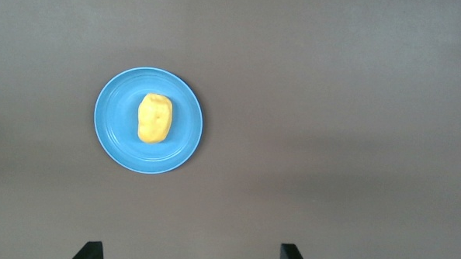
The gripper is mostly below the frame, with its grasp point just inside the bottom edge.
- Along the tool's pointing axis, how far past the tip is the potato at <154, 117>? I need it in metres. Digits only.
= 0.367
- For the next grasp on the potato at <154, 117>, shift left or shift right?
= left
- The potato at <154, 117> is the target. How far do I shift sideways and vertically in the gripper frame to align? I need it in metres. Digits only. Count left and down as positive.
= +0.089, -0.058
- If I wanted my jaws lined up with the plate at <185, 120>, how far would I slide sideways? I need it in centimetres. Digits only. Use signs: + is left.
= +4.0
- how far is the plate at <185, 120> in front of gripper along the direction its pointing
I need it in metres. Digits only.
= 0.414
